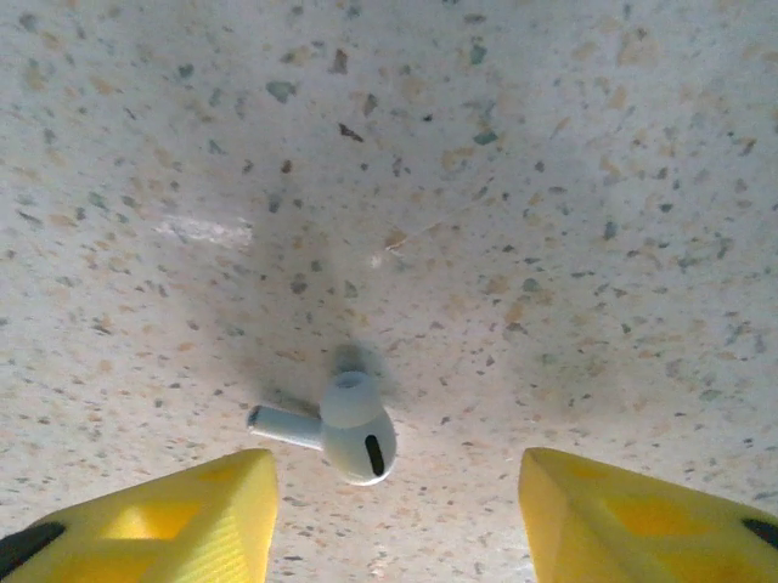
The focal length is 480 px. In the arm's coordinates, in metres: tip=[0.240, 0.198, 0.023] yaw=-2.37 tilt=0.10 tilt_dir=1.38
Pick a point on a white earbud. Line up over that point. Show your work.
White earbud: at (355, 436)
Spot straight below the gripper: (400, 449)
Gap right in the picture ≈ -0.009 m
Gap up in the picture ≈ 0.005 m
Picture right, in the arm's axes = (cos(yaw), sin(yaw)) = (cos(-2.37), sin(-2.37)) = (-0.717, -0.697)
Picture up, in the arm's axes = (-sin(yaw), cos(yaw)) = (0.697, -0.717)
Move = gap right * picture right + gap up * picture up = -0.009 * (-0.717, -0.697) + 0.005 * (0.697, -0.717) = (0.010, 0.003) m
Goal = tip + move = (0.240, 0.198) + (0.010, 0.003) = (0.250, 0.201) m
Distance to move = sqrt(0.010^2 + 0.003^2) = 0.010 m
Lined up before moving (within 0.02 m)? 0.010 < 0.02, so yes
